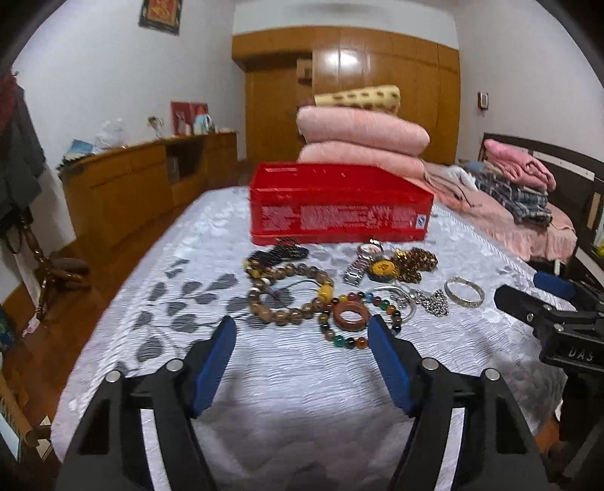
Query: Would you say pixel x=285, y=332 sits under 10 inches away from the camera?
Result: Yes
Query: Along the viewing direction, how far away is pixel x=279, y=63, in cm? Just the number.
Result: 292.9
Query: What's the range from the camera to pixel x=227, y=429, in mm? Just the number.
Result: 94
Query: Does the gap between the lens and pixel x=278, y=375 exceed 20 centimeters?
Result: No
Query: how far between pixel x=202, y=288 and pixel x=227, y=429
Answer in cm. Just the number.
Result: 13.5
